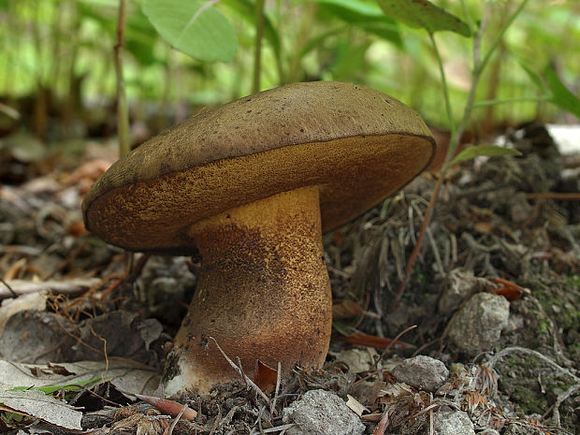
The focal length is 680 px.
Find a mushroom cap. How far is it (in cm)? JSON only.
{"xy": [259, 163], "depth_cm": 17.7}
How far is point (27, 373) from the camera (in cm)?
20.0
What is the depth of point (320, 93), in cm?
17.8
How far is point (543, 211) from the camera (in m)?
0.264
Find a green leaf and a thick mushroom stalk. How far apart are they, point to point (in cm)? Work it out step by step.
Green leaf: pixel (484, 152), depth ≈ 21.3 cm
Thick mushroom stalk: pixel (256, 293), depth ≈ 20.2 cm
Offset in the image plane ≈ 8.3 cm
Depth offset = 21.3 - 20.2 = 1.1 cm
Total distance = √(offset in the image plane² + depth offset²) = √(8.3² + 1.1²) = 8.4 cm
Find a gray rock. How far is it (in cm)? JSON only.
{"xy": [479, 323], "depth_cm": 20.5}
